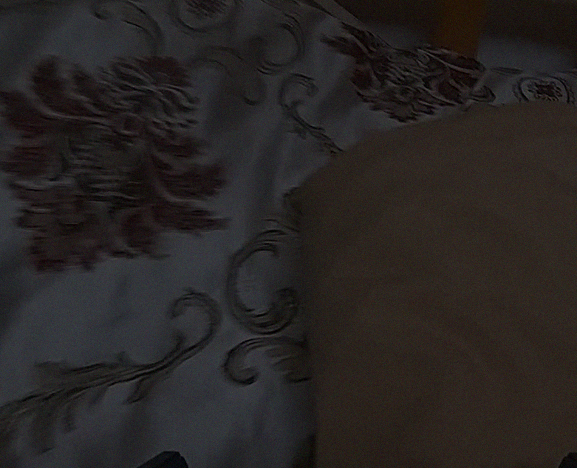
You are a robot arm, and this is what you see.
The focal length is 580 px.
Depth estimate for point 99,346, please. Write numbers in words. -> twenty-eight centimetres
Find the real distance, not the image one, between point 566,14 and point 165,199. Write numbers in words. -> forty-seven centimetres
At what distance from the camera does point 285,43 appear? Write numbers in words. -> forty-nine centimetres
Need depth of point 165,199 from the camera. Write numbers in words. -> thirty-six centimetres
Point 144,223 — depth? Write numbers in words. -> thirty-five centimetres
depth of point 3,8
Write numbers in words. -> forty centimetres
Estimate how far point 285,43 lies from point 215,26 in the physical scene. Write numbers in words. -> six centimetres
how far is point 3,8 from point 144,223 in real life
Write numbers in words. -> twenty-three centimetres
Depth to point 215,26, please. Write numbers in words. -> forty-six centimetres
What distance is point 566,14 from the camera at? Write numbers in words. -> fifty-four centimetres
